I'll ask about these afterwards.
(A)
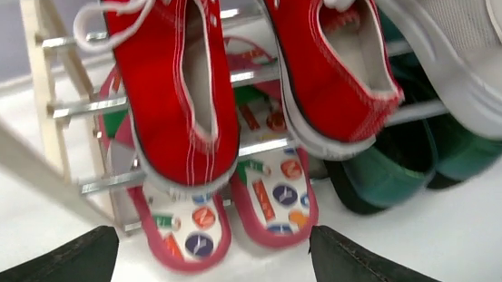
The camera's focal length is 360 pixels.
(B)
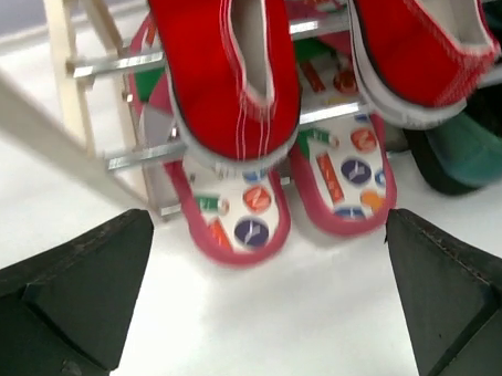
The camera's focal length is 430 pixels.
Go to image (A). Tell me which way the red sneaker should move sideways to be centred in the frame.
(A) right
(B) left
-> B
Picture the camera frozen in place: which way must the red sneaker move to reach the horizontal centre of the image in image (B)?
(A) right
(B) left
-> B
